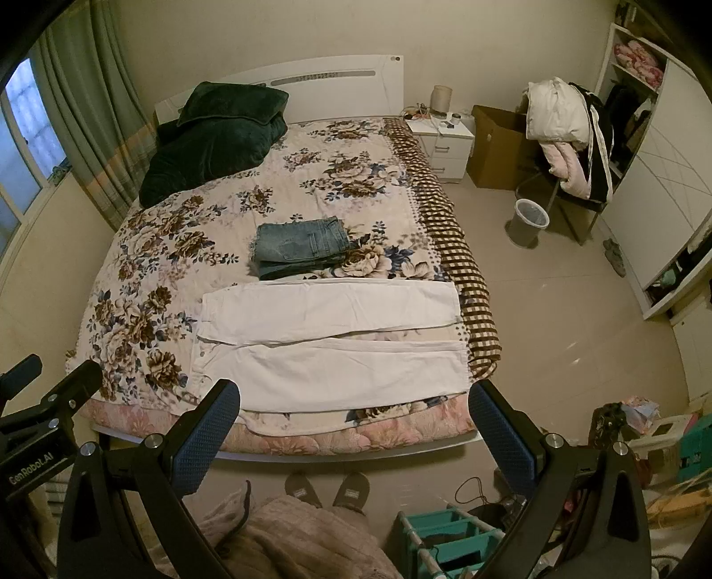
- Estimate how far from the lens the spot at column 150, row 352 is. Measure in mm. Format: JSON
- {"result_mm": 515}
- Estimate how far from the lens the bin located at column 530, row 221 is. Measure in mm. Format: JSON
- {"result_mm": 1015}
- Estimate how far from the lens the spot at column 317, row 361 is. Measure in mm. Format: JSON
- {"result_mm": 511}
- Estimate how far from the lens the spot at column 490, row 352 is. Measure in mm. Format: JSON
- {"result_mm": 508}
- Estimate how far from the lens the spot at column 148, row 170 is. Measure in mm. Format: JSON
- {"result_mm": 793}
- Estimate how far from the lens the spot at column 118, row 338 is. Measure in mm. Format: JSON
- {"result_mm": 530}
